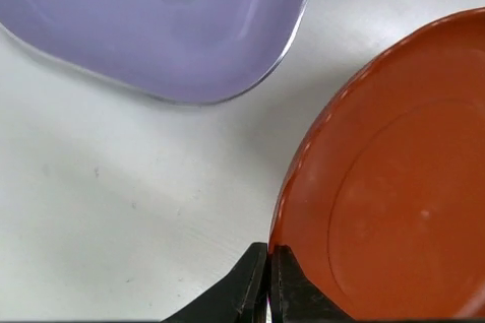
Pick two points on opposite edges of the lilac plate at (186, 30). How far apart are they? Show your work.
Physical span ≈ 12.9 cm
Edge pixels: (9, 31), (295, 31)
Apparent span = 295 - 9 = 286 px
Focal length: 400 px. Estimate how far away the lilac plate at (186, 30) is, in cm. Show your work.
Distance from the camera = focal length × physical span / apparent span = 400 × 12.9 / 286 = 18.0 cm
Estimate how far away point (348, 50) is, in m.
0.211
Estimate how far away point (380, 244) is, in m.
0.161
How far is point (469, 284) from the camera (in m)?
0.188
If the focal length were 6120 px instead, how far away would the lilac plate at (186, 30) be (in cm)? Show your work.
Distance from the camera = focal length × physical span / apparent span = 6120 × 12.9 / 286 = 276.0 cm
